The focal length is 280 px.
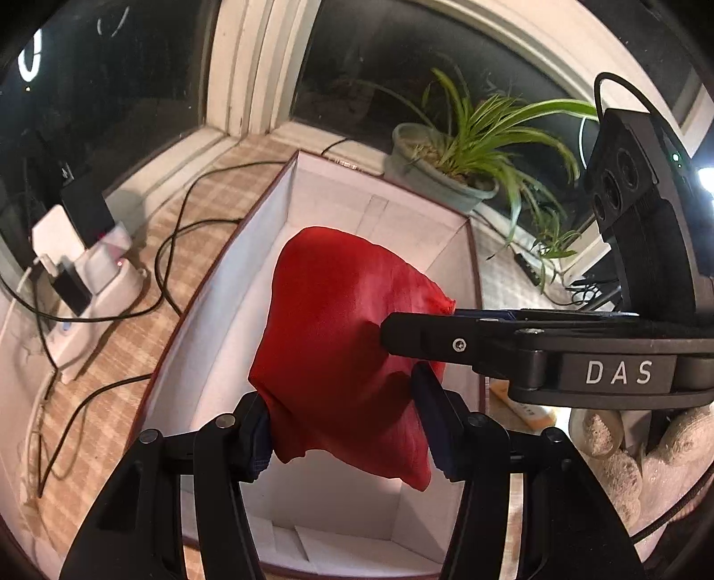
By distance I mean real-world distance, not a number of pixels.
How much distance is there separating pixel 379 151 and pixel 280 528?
1.743 ft

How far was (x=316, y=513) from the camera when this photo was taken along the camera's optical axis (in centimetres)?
16.3

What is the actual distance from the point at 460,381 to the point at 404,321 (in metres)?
0.105

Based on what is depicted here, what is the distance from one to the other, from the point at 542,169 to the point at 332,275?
1.547 ft

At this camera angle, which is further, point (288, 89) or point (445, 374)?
point (288, 89)

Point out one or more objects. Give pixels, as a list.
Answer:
- white power strip [111,300]
- open white-lined box [268,250]

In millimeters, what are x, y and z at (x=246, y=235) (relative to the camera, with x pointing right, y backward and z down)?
(-75, -182, -44)

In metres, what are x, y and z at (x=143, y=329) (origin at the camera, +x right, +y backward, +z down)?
(-0.189, -0.196, 0.030)

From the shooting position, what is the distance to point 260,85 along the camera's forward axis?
0.317 metres

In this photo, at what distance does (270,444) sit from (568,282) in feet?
2.093

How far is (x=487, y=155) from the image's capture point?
28.5cm

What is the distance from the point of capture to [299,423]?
3.59 inches

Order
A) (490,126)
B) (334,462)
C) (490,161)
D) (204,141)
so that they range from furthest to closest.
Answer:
(204,141) → (490,161) → (490,126) → (334,462)

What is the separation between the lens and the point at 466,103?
24.4cm

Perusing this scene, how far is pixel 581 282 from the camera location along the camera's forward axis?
0.438 metres

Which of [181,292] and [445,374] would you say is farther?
[181,292]

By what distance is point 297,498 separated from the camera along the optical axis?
0.167 m

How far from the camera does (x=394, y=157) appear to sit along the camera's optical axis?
0.980 feet
